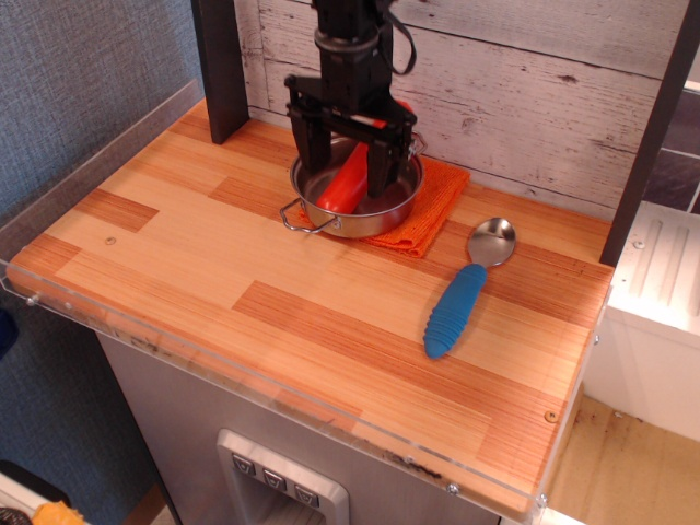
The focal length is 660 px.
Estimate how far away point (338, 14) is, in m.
0.39
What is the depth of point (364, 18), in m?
0.40
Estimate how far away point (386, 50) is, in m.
0.43
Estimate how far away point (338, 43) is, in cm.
40.1
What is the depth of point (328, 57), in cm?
41.6
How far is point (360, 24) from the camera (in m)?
0.39
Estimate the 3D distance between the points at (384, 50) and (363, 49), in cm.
3.5
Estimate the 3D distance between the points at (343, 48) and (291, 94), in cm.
7.9
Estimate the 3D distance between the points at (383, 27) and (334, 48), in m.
0.04
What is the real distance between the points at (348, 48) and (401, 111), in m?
0.06
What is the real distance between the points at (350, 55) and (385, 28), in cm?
3.9
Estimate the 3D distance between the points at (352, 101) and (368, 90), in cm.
1.5
